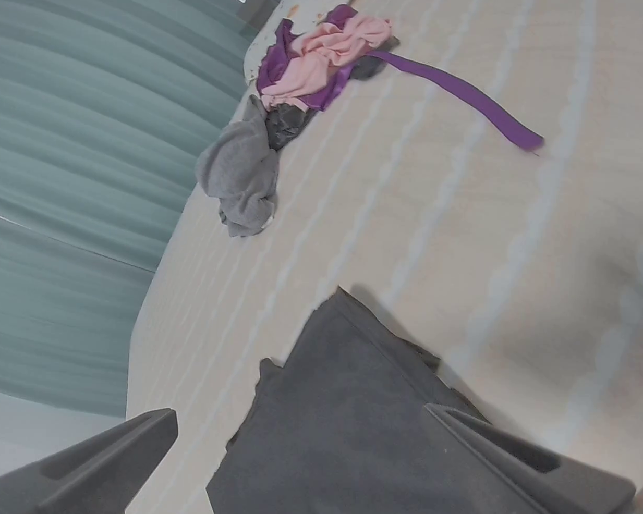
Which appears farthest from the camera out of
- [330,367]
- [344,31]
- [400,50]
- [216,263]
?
[216,263]

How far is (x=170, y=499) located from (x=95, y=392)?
7.125ft

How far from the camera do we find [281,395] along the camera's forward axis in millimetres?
241

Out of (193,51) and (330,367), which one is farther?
(193,51)

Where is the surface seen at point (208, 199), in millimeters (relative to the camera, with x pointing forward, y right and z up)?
(844, -372, 196)

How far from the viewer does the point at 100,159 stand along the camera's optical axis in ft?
3.804

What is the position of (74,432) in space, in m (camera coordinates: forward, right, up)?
(1.411, -2.039, -1.446)

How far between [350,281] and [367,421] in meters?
0.125

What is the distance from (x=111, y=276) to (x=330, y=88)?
68.73 inches

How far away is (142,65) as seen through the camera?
3.514 feet

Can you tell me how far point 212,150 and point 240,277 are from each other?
9.26 inches

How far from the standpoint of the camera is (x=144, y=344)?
92.1cm

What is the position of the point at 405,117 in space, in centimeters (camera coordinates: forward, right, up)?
(27.8, 9.4, 15.3)

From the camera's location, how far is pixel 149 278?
1579mm

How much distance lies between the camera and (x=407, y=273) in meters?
0.214

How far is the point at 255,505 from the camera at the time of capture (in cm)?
19.5

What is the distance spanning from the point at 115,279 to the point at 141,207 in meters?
0.526

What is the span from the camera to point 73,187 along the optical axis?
1.124 m

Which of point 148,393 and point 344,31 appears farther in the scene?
point 148,393

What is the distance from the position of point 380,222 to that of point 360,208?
3.6 cm

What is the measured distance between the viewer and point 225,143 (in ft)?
1.490

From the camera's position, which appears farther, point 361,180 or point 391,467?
point 361,180

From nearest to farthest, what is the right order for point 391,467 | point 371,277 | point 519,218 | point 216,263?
point 391,467, point 519,218, point 371,277, point 216,263
